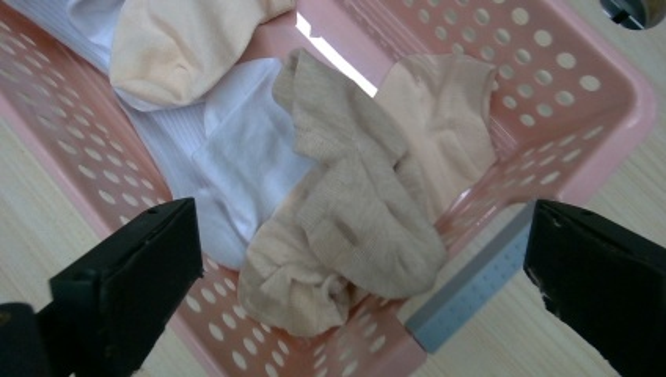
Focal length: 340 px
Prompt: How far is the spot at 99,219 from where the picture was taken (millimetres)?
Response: About 133 mm

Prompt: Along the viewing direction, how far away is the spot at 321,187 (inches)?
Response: About 7.1 in

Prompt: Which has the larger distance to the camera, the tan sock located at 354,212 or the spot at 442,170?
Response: The spot at 442,170

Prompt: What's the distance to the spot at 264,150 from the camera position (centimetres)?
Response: About 20.7 cm

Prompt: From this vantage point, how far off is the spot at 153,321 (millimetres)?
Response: About 70 mm

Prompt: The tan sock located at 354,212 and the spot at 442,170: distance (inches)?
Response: About 3.0 in

